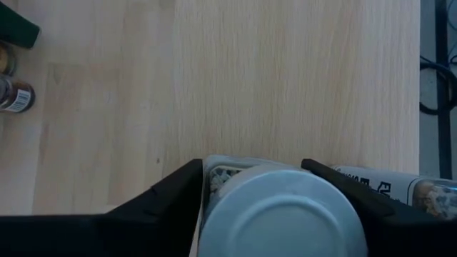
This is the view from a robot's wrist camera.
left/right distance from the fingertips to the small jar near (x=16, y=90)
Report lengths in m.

left 0.261 metres

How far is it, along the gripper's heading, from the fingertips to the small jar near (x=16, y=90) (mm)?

170 millimetres

